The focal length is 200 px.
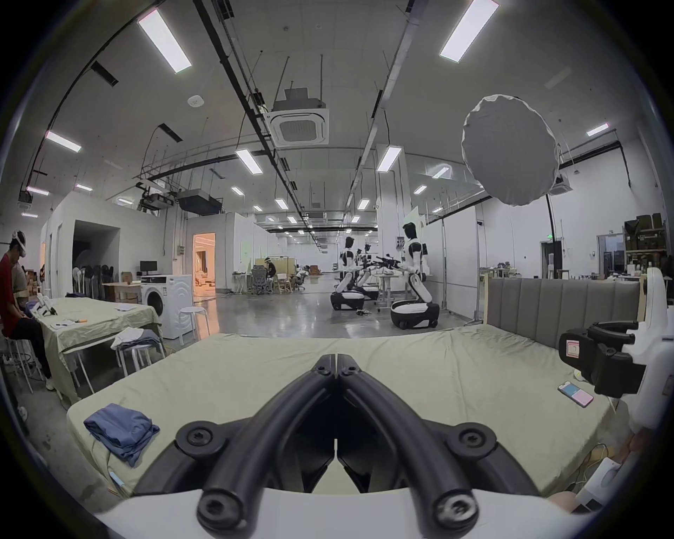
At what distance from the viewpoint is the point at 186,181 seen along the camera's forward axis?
5.909m

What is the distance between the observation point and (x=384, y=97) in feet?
9.509

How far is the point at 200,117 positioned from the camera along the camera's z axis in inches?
143.48

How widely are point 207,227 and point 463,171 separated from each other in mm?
10982

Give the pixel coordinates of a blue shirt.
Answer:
[119, 430]

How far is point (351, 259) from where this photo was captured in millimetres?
4186

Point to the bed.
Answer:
(418, 364)

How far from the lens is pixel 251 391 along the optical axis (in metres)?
0.579

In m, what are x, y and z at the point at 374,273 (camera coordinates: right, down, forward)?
(0.963, 0.076, 5.099)

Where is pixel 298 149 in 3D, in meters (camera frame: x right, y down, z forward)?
(-1.450, -4.508, 6.463)

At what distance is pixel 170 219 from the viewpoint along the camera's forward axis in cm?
576.0

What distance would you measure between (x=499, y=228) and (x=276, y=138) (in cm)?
1155.3

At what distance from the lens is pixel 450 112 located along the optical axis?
3.821 m

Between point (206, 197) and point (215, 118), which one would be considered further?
point (206, 197)

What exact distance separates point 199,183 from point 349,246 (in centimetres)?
708.5

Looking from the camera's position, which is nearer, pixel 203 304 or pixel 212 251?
pixel 203 304

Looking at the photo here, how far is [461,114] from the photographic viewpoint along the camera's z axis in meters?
3.749

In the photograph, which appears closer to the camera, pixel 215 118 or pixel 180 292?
pixel 180 292

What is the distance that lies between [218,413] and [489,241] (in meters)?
12.978
